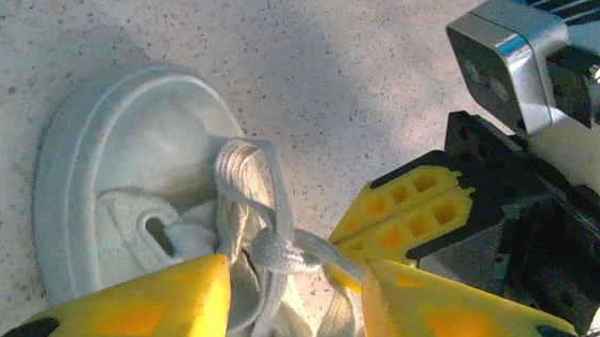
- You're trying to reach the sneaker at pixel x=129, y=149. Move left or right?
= left
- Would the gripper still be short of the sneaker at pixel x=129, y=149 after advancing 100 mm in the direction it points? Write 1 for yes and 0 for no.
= 0
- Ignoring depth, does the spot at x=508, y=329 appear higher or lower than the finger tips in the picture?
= lower
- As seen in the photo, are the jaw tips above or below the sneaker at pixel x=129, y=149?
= below
